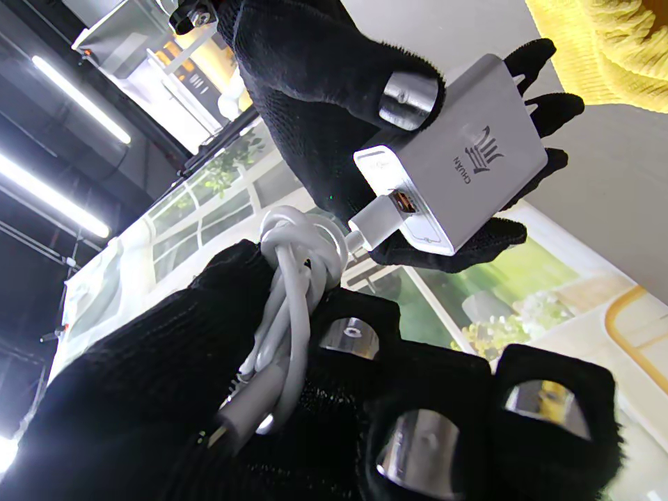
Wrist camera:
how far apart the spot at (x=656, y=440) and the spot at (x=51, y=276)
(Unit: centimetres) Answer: roughly 267.7 cm
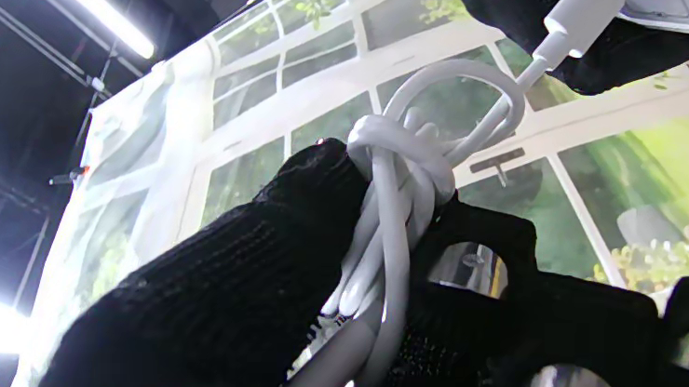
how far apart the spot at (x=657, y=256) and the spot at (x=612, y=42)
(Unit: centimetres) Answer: roughly 40.6 cm
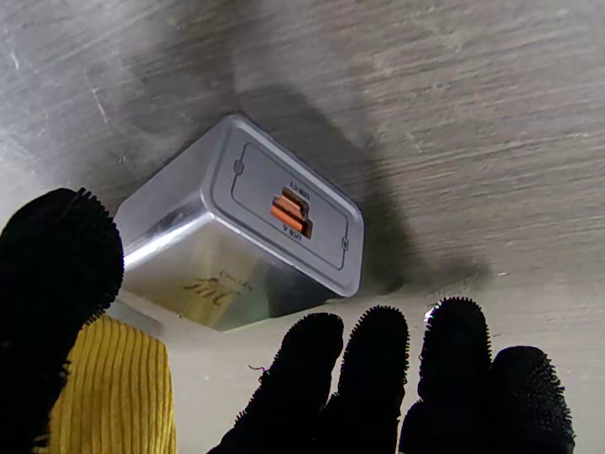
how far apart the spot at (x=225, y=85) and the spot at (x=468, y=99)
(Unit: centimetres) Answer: roughly 5.0 cm
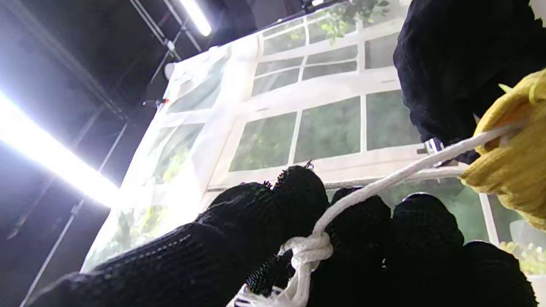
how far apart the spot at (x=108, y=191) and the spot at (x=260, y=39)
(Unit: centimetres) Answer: roughly 117.3 cm
